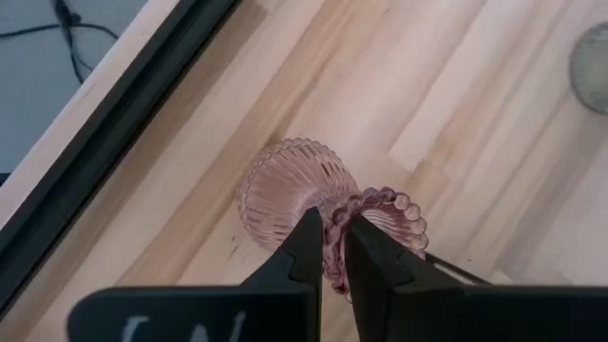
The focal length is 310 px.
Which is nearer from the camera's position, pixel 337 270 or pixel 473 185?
pixel 337 270

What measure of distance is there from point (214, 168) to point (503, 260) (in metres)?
0.213

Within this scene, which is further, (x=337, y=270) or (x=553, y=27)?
(x=553, y=27)

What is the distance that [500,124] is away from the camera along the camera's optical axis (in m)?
0.219

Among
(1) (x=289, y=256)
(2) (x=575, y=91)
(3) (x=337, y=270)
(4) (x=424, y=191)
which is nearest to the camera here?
(1) (x=289, y=256)

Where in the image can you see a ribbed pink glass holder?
[290,190]

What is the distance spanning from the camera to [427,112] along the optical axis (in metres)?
0.209

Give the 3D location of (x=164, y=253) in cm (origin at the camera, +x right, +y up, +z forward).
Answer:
(-8.3, -4.6, 17.9)

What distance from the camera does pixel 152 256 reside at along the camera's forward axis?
0.178 meters

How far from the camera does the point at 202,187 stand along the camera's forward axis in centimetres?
18.2

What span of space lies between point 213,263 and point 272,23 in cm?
15.0

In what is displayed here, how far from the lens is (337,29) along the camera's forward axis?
19.5 cm

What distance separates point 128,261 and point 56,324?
0.164 feet

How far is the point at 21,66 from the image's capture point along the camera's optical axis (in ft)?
0.533

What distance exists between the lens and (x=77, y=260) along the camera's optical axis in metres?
0.170

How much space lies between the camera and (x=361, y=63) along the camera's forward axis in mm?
199

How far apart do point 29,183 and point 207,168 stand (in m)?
0.086

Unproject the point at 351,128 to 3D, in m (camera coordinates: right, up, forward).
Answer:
(0.029, 0.029, 0.199)
